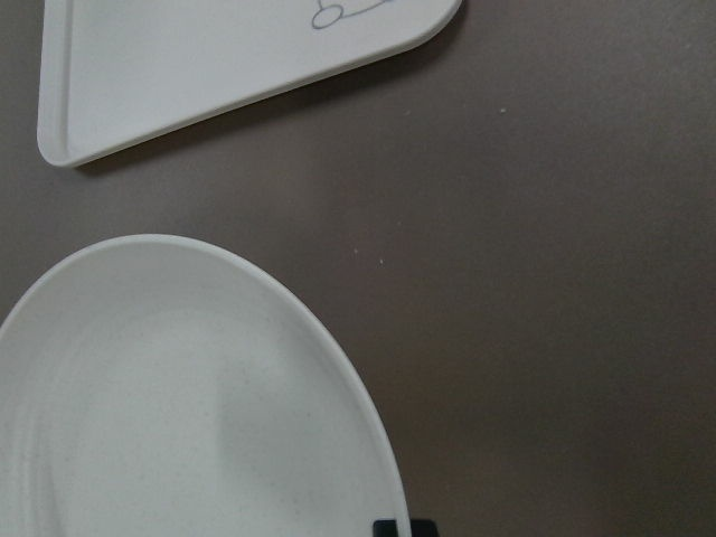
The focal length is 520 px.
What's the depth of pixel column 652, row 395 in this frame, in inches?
7.6 in

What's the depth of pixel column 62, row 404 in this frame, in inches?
8.6 in

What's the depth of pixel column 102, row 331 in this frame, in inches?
8.3 in

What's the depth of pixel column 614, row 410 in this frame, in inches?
7.8 in

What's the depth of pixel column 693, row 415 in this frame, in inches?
7.3 in

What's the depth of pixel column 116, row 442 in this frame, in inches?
8.4 in

